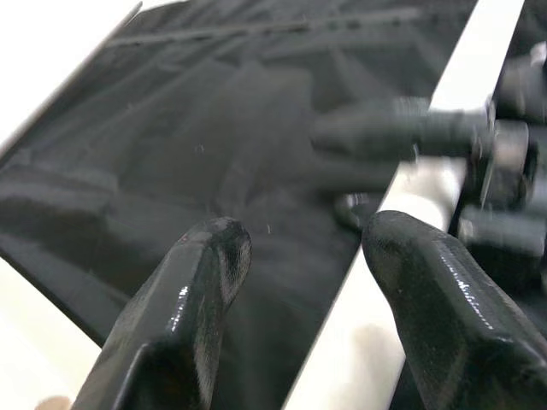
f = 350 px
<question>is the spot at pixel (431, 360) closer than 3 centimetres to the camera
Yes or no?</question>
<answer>No.</answer>
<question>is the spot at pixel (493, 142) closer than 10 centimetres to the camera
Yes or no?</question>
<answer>No.</answer>
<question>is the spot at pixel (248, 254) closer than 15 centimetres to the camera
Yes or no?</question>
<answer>Yes.</answer>
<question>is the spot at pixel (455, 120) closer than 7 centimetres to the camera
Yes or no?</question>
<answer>No.</answer>
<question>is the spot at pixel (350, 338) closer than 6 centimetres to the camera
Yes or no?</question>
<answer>No.</answer>
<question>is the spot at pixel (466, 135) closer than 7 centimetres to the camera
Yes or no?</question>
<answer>No.</answer>
